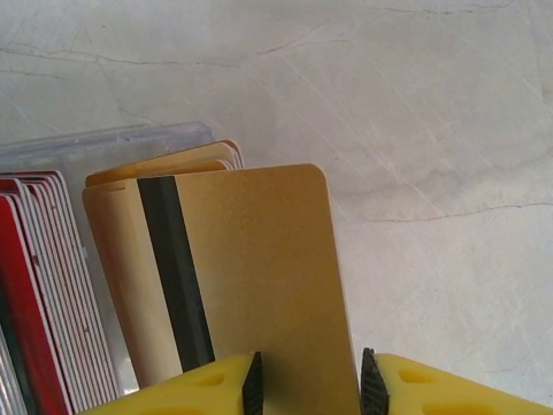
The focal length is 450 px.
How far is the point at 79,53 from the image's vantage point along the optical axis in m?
0.149

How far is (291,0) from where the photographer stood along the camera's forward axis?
0.152 meters

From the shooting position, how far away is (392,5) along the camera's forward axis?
15.5 centimetres

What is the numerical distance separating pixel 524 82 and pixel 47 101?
0.555 ft

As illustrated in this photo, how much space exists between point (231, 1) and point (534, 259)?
0.153 meters

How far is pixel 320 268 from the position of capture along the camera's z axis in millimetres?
79

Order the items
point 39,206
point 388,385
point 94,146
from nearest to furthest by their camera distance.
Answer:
point 388,385
point 39,206
point 94,146

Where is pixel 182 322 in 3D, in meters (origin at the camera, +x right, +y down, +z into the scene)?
(-0.022, 0.027, 0.106)

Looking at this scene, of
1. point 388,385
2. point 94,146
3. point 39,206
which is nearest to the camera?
point 388,385

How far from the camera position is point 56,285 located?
0.099 metres

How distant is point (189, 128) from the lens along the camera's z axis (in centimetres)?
15.6

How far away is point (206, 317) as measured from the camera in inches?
3.93

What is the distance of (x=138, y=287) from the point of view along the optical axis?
113 mm

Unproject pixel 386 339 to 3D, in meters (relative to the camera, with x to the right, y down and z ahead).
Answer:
(0.044, 0.053, 0.179)

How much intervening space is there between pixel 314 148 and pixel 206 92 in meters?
0.042

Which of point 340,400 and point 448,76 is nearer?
point 340,400

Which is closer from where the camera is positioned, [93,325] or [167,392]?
[167,392]

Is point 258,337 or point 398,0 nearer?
point 258,337

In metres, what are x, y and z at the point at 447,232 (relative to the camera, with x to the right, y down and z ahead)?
(0.067, 0.010, 0.172)

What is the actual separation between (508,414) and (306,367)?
0.122 feet

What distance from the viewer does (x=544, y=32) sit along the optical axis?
6.36 inches

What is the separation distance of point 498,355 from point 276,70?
0.148 metres
